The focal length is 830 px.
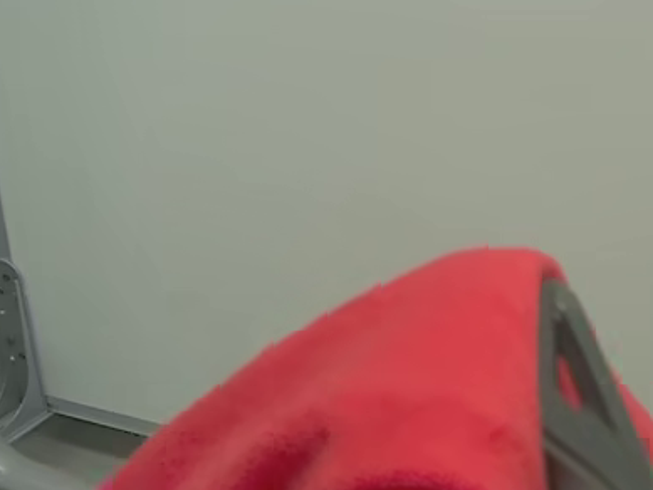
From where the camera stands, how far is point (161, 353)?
0.934 m

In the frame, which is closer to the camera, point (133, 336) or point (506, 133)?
point (506, 133)

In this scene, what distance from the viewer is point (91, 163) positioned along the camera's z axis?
0.885m

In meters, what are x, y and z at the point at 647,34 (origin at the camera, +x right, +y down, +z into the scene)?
(0.240, -0.161, 0.593)

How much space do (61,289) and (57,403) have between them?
160 mm

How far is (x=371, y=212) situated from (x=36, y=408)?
53.1 cm

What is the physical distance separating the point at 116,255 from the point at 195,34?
0.861ft

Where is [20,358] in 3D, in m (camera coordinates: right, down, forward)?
(-0.346, 0.132, 1.020)

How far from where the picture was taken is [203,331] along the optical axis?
0.893m

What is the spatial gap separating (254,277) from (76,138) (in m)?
0.226

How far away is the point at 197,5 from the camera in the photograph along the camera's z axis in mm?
767

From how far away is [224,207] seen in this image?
2.721 feet

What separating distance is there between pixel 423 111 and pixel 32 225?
0.477 metres

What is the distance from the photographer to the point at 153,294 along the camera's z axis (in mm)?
909

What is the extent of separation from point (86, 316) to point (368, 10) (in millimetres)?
486

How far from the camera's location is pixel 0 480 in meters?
0.887

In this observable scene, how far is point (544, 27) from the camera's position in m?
0.628

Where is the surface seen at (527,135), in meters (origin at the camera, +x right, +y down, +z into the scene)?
(0.165, -0.092, 0.662)

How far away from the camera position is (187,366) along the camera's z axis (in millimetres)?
922
